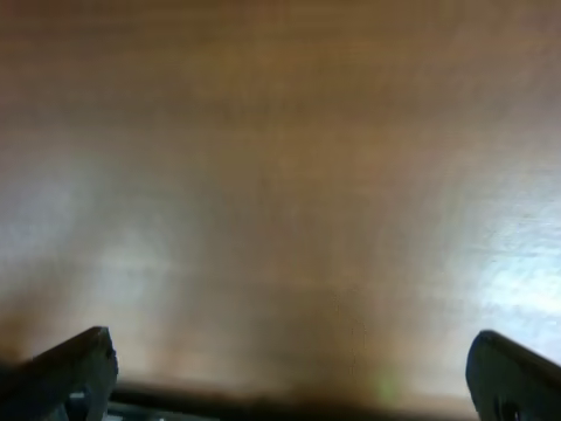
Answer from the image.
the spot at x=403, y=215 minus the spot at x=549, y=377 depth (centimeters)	17.4
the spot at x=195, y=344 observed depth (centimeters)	33.5
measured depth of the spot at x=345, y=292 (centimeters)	27.5
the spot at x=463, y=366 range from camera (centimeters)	27.7
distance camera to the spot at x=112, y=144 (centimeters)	27.2
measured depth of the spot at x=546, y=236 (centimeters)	22.4
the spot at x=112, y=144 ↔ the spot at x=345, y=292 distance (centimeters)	19.8
